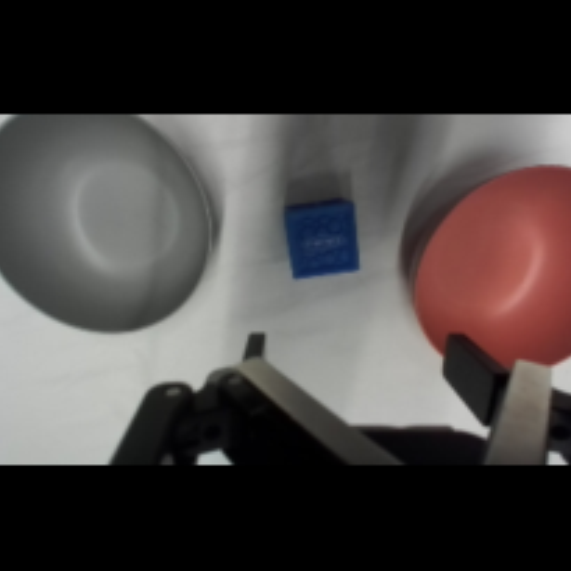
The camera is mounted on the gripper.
Query: Find the distance between the pink bowl at (511,282) and the camera. I need it in centimeters. Number only.
Result: 32.9
Query: Does the blue cube at (321,238) lie farther from the camera than the point at (388,252)? (yes/no)
Result: no
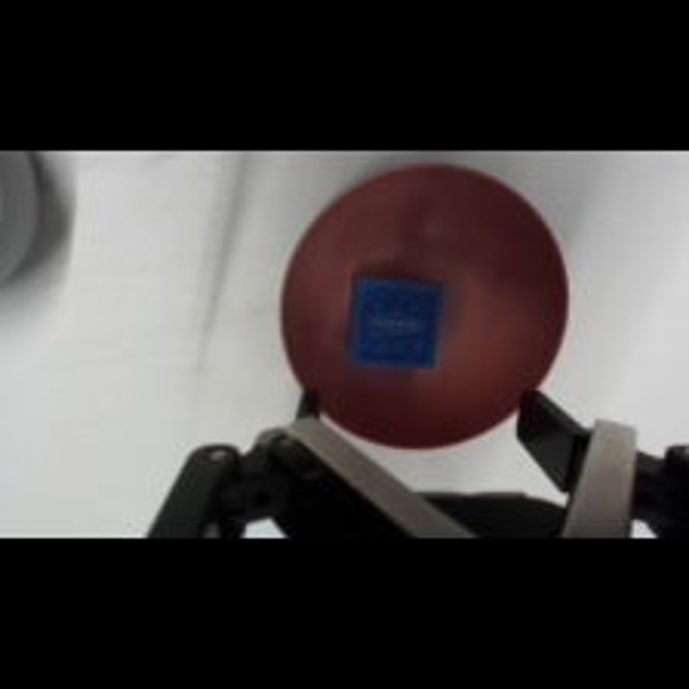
Query: Find the distance between the blue cube at (395,321) and the camera. I need it in centimeters. Number only.
Result: 25.4
Query: Does the point at (136,438) lie farther from the camera than the point at (616,447)? (yes/no)
Result: yes
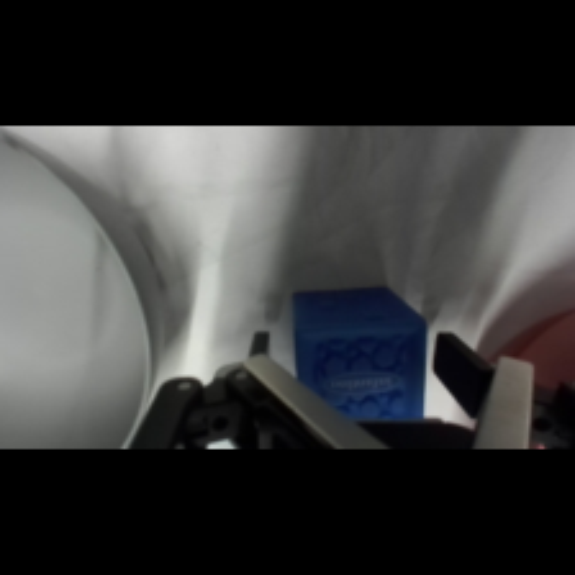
Query: Find the distance between the cube at (360,358) and the camera. I need it in centimeters. Number only.
Result: 13.3
Query: Does the point at (347,247) lie farther from the camera than the point at (273,406)? (yes/no)
Result: yes
